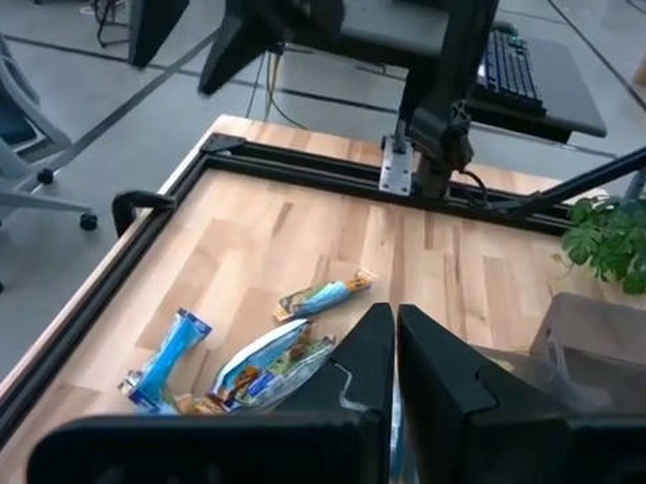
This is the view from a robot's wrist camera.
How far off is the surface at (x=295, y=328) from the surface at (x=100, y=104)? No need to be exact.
98 inches
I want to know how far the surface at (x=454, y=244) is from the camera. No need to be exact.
25 inches
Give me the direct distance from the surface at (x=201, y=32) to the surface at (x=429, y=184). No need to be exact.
130 inches
